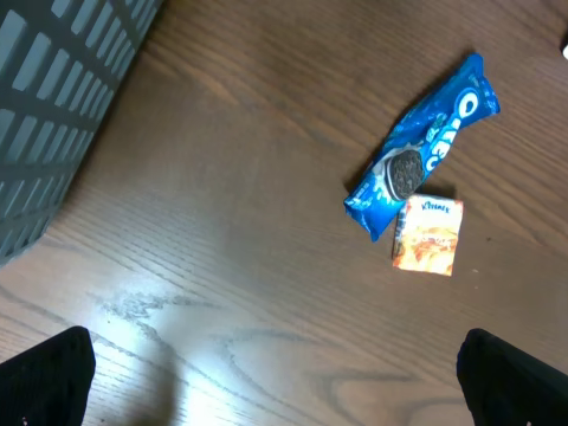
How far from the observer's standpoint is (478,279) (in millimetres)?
408

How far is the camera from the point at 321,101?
367 millimetres

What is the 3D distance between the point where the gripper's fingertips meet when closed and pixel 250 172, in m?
0.28

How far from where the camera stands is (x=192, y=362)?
371mm

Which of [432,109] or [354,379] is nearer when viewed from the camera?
[432,109]

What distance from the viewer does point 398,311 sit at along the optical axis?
0.40m

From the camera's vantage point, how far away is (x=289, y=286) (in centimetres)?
37.9

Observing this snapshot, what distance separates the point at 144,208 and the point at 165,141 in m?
0.07

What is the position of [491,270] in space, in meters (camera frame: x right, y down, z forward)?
(0.219, 0.061, 0.409)

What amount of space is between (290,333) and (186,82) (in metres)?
0.26

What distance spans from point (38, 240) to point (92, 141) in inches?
4.06

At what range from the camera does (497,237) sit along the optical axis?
40.7 centimetres

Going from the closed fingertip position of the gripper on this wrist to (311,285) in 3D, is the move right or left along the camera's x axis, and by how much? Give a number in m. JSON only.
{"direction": "right", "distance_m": 0.031}

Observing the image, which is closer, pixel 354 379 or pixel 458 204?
pixel 458 204

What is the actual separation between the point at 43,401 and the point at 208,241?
0.940 feet

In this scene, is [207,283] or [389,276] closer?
[207,283]

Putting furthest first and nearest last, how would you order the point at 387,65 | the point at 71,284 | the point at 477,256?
the point at 477,256
the point at 387,65
the point at 71,284

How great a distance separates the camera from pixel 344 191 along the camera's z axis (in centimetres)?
37.9

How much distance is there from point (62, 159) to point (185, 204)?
0.366 feet

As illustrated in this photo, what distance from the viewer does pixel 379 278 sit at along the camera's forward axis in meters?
0.39

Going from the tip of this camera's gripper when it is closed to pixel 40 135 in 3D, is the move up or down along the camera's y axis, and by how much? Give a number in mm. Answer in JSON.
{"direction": "up", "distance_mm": 79}

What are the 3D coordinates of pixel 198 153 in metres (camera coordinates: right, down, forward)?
(-0.080, -0.055, 0.355)

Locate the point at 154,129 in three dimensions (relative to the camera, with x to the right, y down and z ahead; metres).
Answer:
(-0.118, -0.076, 0.347)

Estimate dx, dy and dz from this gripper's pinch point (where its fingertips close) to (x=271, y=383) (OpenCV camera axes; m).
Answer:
(-0.009, 0.138, 0.290)

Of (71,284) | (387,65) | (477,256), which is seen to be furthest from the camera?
(477,256)

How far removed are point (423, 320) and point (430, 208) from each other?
12.3cm

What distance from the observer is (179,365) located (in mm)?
370
